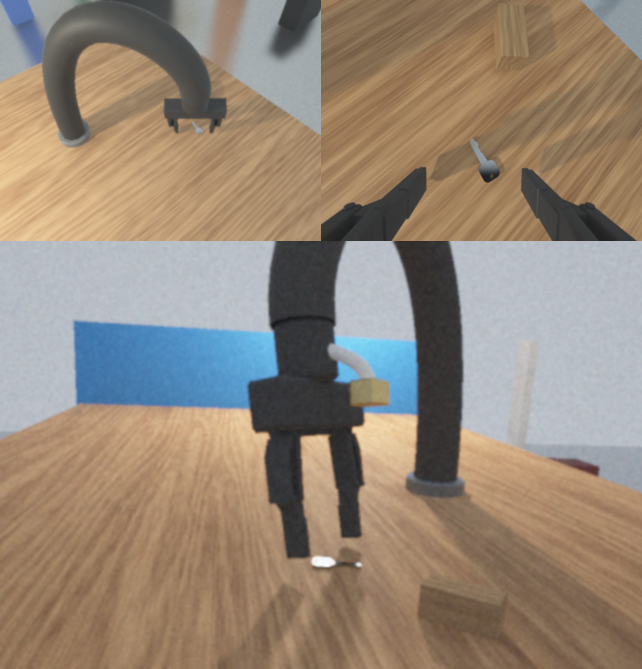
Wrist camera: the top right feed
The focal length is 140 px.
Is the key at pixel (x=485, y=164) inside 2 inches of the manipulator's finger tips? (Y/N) Y
